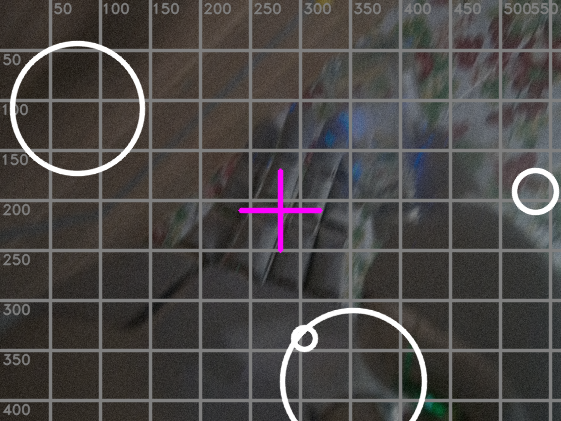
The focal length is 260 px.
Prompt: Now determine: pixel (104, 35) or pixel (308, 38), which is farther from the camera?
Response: pixel (308, 38)

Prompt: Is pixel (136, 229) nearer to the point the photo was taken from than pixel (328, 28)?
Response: nope

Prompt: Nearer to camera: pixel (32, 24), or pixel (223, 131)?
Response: pixel (32, 24)

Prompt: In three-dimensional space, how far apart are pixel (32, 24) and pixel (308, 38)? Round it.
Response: 30 cm

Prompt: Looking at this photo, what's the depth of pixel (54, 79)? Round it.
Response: 18 cm

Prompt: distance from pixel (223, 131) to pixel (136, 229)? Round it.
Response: 27 cm

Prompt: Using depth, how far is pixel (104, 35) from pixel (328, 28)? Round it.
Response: 30 cm

